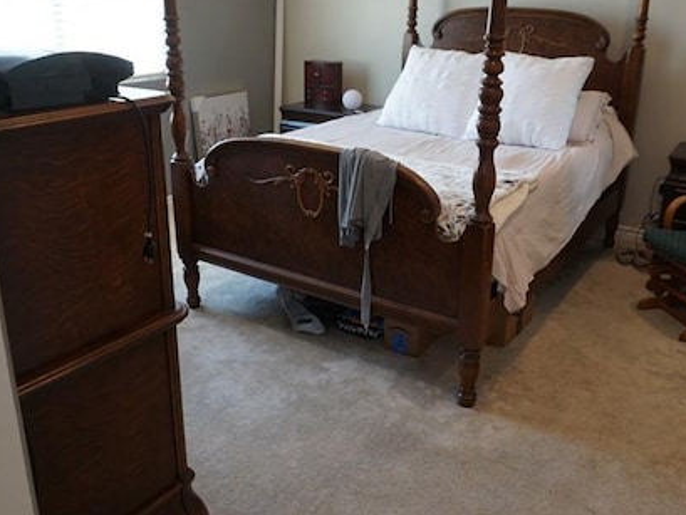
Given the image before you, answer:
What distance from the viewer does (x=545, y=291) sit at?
347 centimetres

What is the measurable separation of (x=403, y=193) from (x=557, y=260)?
3.38 ft

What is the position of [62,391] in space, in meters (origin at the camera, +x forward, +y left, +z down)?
(1.30, 0.52, 0.25)

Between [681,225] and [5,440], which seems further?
[681,225]

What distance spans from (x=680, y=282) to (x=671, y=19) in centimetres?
143

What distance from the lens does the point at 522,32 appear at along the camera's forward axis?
385 cm

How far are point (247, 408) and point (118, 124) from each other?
1.44 m

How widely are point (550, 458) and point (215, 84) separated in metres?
3.30

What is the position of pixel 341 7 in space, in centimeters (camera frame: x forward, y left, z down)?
(461, 1, -168)

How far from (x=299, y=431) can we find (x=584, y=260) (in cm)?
223

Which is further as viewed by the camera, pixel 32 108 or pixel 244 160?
pixel 244 160

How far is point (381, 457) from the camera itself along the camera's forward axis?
2.22 meters

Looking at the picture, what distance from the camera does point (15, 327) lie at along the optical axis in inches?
46.1

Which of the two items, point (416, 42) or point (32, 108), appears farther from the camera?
point (416, 42)

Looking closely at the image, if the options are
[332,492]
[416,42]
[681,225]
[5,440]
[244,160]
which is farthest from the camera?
[416,42]

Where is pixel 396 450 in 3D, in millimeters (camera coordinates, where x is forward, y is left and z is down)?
(2253, -175, 626)

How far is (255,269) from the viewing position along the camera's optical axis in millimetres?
2910

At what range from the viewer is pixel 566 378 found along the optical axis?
2.68 metres

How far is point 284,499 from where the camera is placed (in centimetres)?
204

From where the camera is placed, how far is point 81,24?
3.79m

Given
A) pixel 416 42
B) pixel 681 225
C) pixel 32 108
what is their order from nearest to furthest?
pixel 32 108, pixel 681 225, pixel 416 42

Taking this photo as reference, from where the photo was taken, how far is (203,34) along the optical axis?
4.38 metres

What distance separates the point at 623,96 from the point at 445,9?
1218 millimetres
